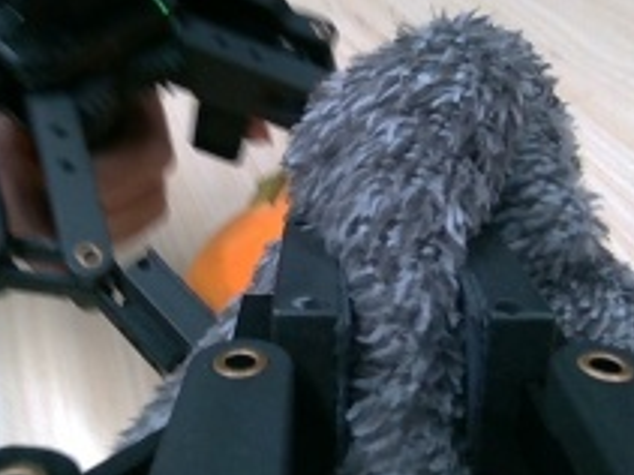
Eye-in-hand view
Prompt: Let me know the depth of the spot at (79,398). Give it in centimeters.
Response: 25.8 centimeters.

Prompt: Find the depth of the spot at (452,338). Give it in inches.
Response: 3.1 inches.

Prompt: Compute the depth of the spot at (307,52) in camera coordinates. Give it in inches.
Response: 7.7 inches.

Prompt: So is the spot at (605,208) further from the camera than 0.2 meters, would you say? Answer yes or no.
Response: Yes.

